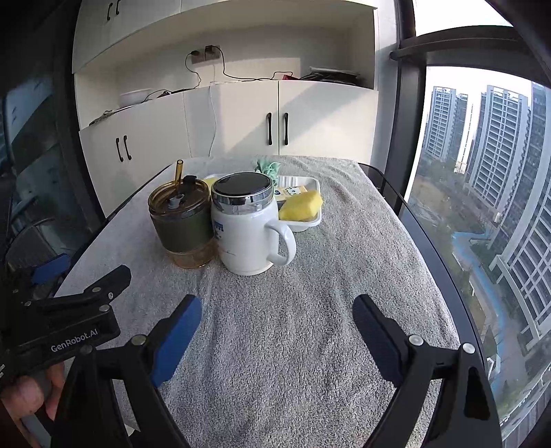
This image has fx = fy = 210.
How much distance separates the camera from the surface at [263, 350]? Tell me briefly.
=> Estimated at 20.2 cm.
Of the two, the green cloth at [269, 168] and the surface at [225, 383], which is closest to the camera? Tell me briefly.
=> That would be the surface at [225, 383].
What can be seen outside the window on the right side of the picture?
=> Tall apartment buildings
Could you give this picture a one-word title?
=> Tabletop
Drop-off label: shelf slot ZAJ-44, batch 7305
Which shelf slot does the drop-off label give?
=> The label gives shelf slot ZAJ-44.
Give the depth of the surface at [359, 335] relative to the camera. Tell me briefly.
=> About 21.1 cm.
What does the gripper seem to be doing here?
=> It seems to be held open over a grey surface, perhaps about to pick up something near the mugs.
